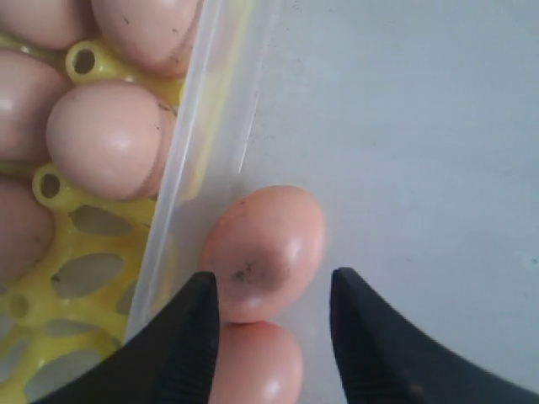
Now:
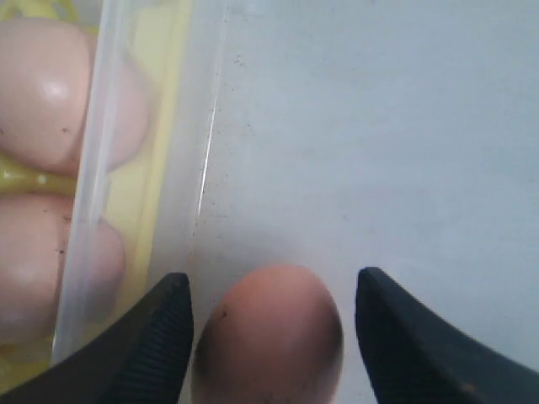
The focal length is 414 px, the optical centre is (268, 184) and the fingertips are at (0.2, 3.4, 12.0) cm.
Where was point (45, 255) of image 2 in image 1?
[146, 128]
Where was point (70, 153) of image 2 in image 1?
[174, 52]
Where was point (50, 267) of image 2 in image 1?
[150, 139]
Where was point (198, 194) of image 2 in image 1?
[250, 116]
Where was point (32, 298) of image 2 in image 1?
[133, 161]
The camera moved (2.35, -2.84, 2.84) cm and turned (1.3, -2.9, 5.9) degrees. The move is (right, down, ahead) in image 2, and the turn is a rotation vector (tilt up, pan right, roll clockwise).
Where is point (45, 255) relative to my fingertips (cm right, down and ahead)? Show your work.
In image 1: (146, 128)
Lens distortion: small
With the camera's turn undone = (146, 128) rotated by (-1.3, 2.9, -5.9) degrees = (164, 150)
Shift in x = 164 - 45 = 119 px
Pixels from centre = 164 - 268 = -104 px
Depth = (focal length * move right - pixels from centre * move ahead) / shift = (414 * 2.35 - (-104) * 2.84) / 119 = (972.9 - (-295.36)) / 119 = 1268.26 / 119 = 10.7 cm
Right of the camera = (x - centre x) * depth / focal length = (45 - 268) * 10.7 / 414 = -5.8 cm
Down from the camera = (y - centre y) * depth / focal length = (255 - 184) * 10.7 / 414 = 1.8 cm
From the fingertips = (right, down, depth) - fingertips = (-5.8, 1.8, 10.7) - (0.2, 3.4, 12.0) = (-6.0, -1.6, -1.3) cm
If I closed now, would that point be between the fingertips? no
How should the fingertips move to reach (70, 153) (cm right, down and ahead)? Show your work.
In image 1: (174, 52)
Lens distortion: small
With the camera's turn undone = (174, 52) rotated by (-1.3, 2.9, -5.9) degrees = (184, 73)
Shift in x = 184 - 70 = 114 px
Pixels from centre = 184 - 268 = -84 px
Depth = (focal length * move right - pixels from centre * move ahead) / shift = (414 * 2.35 - (-84) * 2.84) / 114 = (972.9 - (-238.56)) / 114 = 1211.46 / 114 = 10.6 cm
Right of the camera = (x - centre x) * depth / focal length = (70 - 268) * 10.6 / 414 = -5.1 cm
Down from the camera = (y - centre y) * depth / focal length = (153 - 184) * 10.6 / 414 = -0.8 cm
From the fingertips = (right, down, depth) - fingertips = (-5.1, -0.8, 10.6) - (0.2, 3.4, 12.0) = (-5.3, -4.2, -1.4) cm
If I closed now, would that point be between the fingertips? no
